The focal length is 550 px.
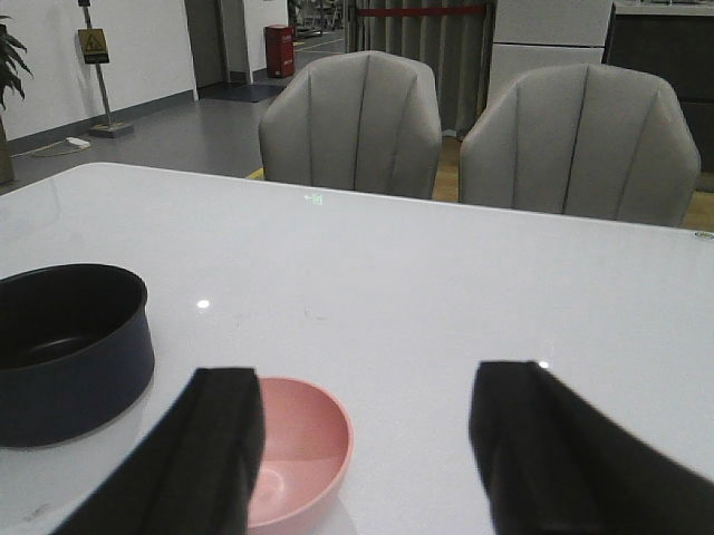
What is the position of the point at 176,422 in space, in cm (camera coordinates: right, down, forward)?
(-2.9, 2.7, 9.0)

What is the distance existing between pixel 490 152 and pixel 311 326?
77.9 centimetres

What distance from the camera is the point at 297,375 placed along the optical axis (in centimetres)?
53.1

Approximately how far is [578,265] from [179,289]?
51.2 cm

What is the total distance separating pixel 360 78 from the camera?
142.2 cm

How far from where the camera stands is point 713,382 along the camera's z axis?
20.45 inches

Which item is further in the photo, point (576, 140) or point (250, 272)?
point (576, 140)

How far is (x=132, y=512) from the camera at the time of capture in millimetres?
72

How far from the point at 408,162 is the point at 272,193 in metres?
0.467

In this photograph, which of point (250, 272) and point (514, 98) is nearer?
point (250, 272)

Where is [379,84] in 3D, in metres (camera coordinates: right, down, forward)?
(0.066, -0.433, 1.396)

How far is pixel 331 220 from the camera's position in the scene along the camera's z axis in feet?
2.842

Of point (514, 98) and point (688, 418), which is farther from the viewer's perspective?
point (514, 98)

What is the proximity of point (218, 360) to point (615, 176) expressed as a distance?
0.996 meters

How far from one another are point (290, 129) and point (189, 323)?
90.5 cm

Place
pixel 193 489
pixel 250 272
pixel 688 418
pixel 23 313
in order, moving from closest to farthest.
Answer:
pixel 193 489
pixel 688 418
pixel 23 313
pixel 250 272

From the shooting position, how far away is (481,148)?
1.218m

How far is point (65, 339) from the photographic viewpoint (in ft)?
1.881

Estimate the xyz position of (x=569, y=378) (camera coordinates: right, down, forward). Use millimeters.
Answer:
(205, 118, 526)

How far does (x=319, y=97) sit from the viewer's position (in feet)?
4.693

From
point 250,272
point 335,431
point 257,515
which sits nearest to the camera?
point 257,515

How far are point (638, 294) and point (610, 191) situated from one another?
0.624m

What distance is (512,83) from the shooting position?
1.264 m
